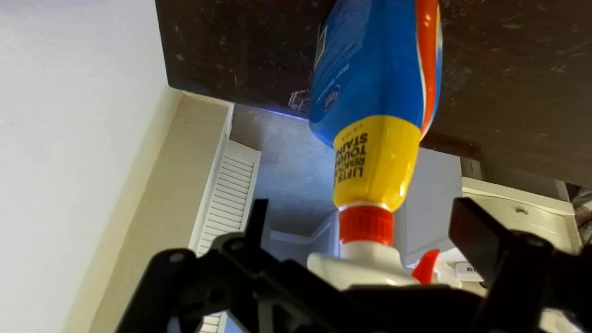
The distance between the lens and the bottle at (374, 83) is 234mm.
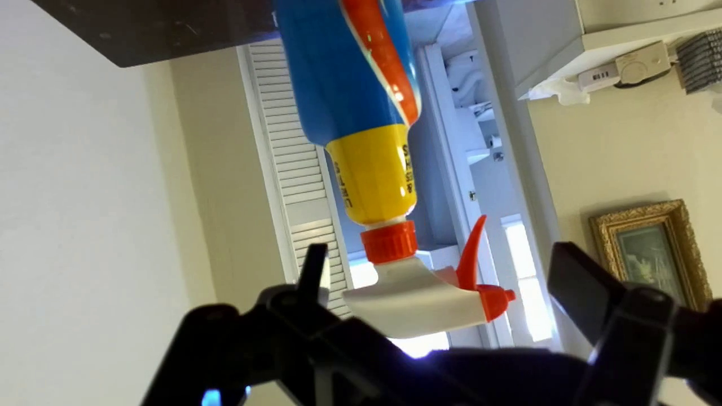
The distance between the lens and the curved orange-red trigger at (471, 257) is 250mm.
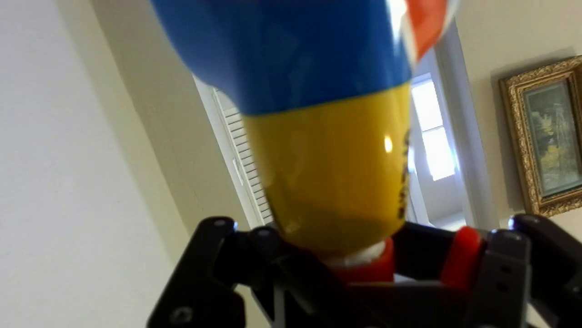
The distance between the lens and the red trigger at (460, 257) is 98mm.
